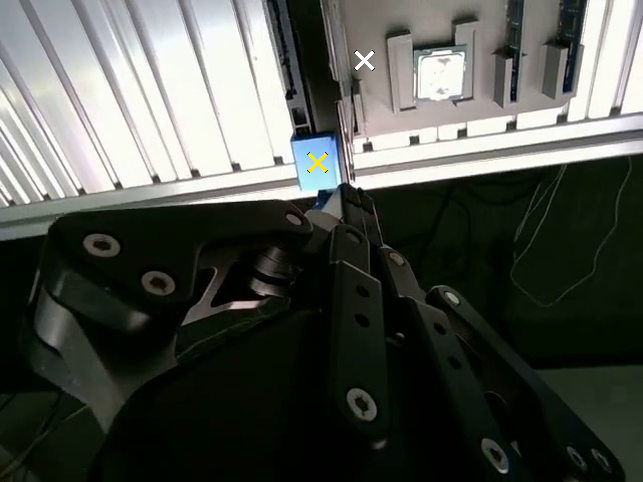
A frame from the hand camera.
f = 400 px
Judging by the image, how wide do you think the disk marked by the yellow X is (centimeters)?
around 2.0 centimeters
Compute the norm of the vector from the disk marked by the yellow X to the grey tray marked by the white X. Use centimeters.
around 15.5 centimeters
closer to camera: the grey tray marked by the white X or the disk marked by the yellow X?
the disk
